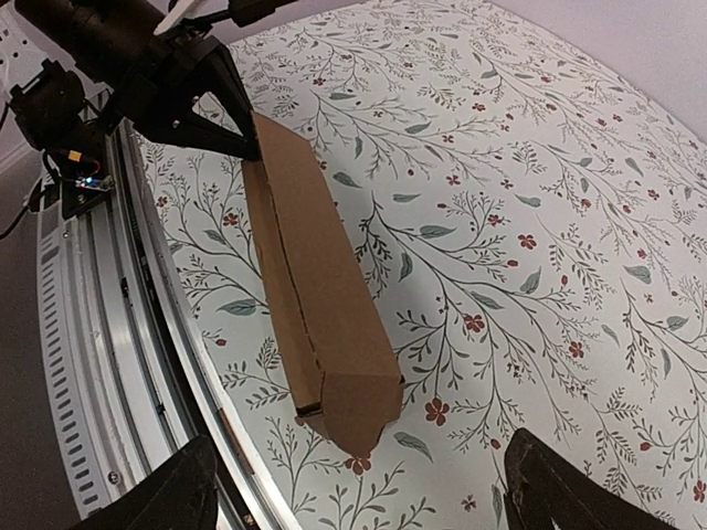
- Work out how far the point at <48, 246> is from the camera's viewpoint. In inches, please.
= 13.4
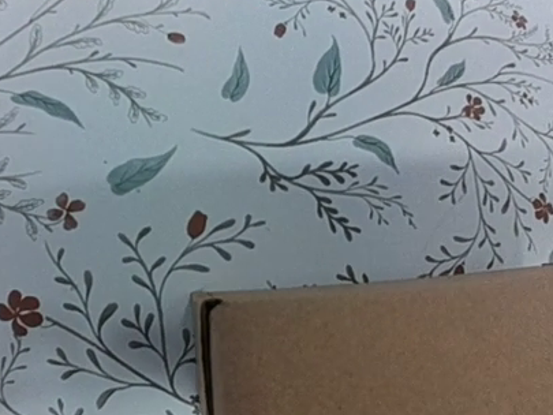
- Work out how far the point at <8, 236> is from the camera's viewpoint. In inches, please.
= 6.6
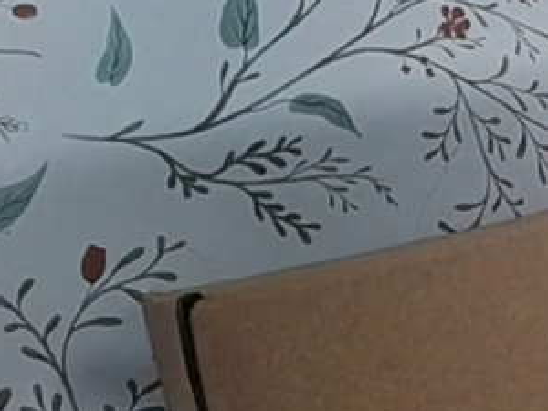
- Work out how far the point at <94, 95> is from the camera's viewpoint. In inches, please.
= 7.4
